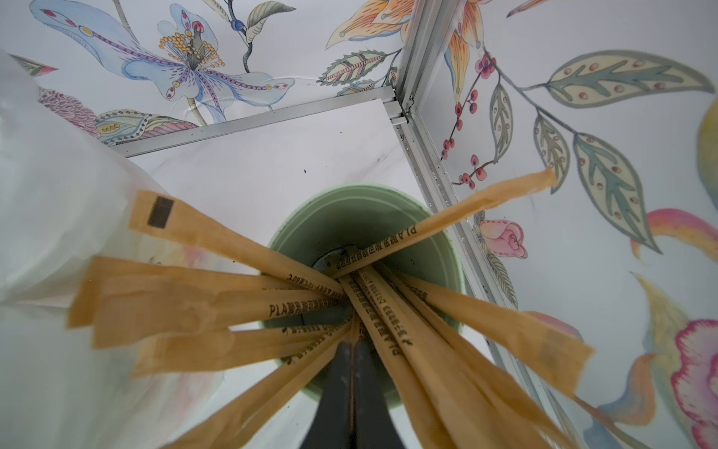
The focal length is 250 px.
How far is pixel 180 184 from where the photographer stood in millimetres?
305

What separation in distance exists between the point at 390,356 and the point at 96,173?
0.159 metres

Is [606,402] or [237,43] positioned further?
[237,43]

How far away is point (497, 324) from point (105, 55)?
1.331 ft

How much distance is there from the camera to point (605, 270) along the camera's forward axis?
0.672ft

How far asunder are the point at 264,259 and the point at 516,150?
264 mm

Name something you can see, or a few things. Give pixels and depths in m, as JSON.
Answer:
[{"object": "mint-green cup", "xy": [350, 206], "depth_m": 0.168}]

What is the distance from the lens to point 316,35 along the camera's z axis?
31.3 cm

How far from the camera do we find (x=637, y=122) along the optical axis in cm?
16.4

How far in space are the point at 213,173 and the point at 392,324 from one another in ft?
0.956

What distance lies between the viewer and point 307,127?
0.342m

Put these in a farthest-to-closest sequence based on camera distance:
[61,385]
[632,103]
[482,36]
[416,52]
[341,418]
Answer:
1. [416,52]
2. [482,36]
3. [632,103]
4. [61,385]
5. [341,418]

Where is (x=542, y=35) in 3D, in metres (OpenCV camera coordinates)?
(0.159, -0.138, 0.206)

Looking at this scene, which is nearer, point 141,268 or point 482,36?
point 141,268

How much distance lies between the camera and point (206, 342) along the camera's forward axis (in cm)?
8.4

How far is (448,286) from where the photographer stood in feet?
0.457

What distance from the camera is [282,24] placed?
0.290m

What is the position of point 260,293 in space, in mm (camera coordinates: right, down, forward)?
(-40, 32, 112)
